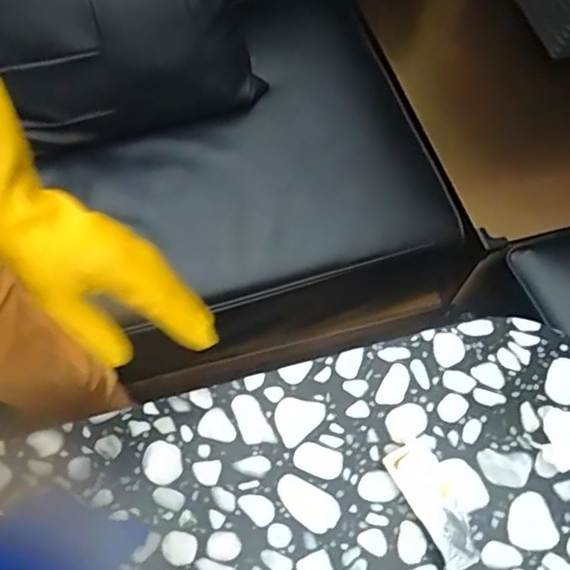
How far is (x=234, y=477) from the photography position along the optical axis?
516 mm

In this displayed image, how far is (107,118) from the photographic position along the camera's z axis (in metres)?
0.92

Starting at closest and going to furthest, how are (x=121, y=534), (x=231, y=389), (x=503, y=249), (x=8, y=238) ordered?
(x=8, y=238)
(x=121, y=534)
(x=231, y=389)
(x=503, y=249)

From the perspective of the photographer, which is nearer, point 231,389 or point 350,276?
point 231,389

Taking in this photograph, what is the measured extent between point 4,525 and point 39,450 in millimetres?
69

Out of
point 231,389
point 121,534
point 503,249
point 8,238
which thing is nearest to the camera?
point 8,238

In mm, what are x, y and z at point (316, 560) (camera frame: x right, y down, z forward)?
(26, 231, 489)

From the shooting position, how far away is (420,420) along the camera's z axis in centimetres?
55.2

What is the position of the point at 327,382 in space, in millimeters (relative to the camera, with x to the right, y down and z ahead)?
(40, 93, 566)

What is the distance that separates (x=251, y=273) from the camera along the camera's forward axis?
911mm

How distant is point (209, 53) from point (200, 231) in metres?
0.27

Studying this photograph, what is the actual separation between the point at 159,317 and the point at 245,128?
0.62 m

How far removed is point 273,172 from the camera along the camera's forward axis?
0.97m

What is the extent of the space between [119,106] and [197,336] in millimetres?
578

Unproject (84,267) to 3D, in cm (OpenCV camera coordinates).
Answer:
(-13.6, -1.2, 40.0)

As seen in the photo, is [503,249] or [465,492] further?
[503,249]

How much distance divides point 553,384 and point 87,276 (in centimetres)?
43.7

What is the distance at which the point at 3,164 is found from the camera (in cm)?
36.9

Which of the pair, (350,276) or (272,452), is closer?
(272,452)

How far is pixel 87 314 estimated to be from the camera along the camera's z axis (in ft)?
1.34

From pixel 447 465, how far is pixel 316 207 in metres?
0.52

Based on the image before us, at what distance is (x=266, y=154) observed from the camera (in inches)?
38.61

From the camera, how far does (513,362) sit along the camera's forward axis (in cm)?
58.8
